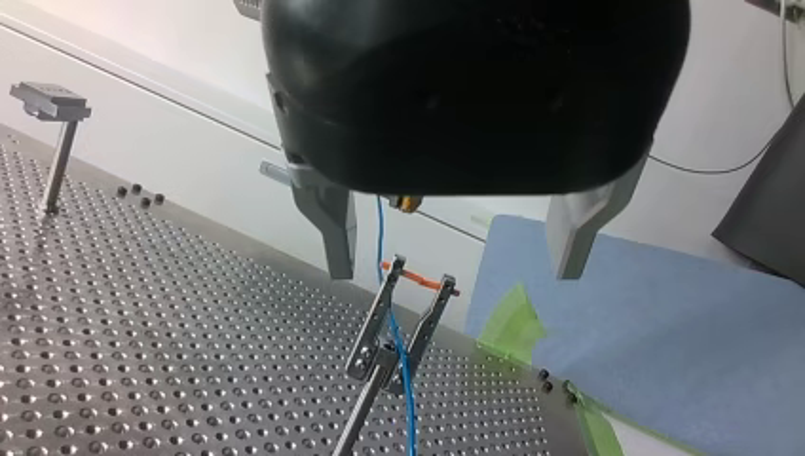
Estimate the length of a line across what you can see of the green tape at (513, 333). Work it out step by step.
Real span ≈ 7.0 cm
Opposite edges: (495, 312), (543, 337)
Span in pixels = sqrt((543 - 495)^2 + (337 - 312)^2) = 54 px
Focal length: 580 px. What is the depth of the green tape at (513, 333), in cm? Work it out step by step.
Distance from the camera = focal length * real span / span in pixels = 580 * 7.0 / 54 = 75.2 cm
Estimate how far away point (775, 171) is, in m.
1.166
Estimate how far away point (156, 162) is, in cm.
114.8
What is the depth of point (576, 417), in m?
0.609
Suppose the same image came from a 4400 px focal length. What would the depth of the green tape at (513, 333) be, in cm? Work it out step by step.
Distance from the camera = focal length * real span / span in pixels = 4400 * 7.0 / 54 = 570.4 cm
